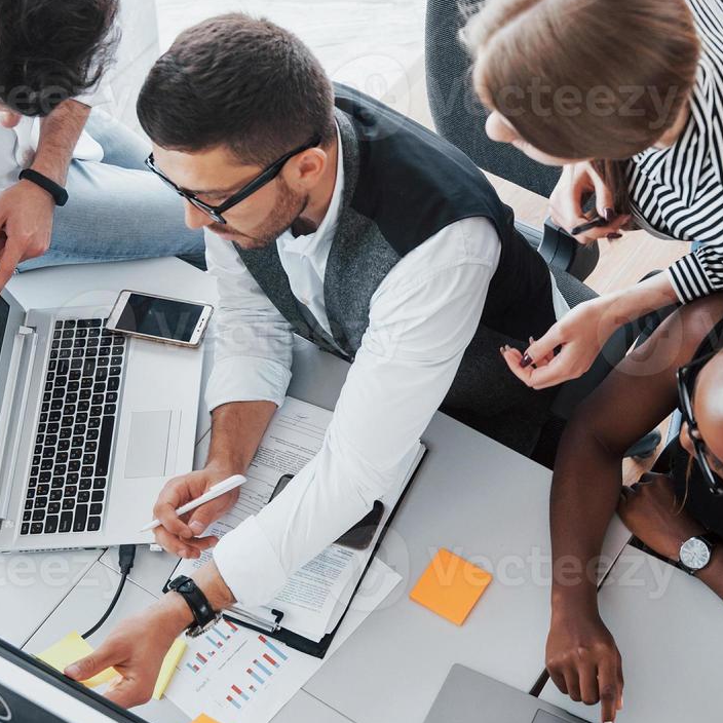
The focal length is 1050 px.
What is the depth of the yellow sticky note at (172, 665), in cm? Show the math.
Opposite edges: (183, 638), (153, 699)
True size ~ 9.8 cm
Size in pixels = sqrt((183 - 153)**2 + (699 - 638)**2) = 68 px
Distance = focal length * true size / size in pixels = 1050 * 9.8 / 68 = 151.3 cm
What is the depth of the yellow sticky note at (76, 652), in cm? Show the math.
Opposite edges: (54, 643), (115, 682)
True size ~ 10.5 cm
Size in pixels = sqrt((115 - 54)**2 + (682 - 643)**2) = 72 px
Distance = focal length * true size / size in pixels = 1050 * 10.5 / 72 = 153.1 cm
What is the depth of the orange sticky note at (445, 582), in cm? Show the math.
Opposite edges: (424, 570), (477, 603)
True size ~ 9.4 cm
Size in pixels = sqrt((477 - 424)**2 + (603 - 570)**2) = 62 px
Distance = focal length * true size / size in pixels = 1050 * 9.4 / 62 = 159.2 cm
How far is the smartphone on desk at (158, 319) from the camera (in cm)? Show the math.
Opposite edges: (111, 310), (206, 327)
True size ~ 16.9 cm
Size in pixels = sqrt((206 - 111)**2 + (327 - 310)**2) = 97 px
Distance = focal length * true size / size in pixels = 1050 * 16.9 / 97 = 182.9 cm
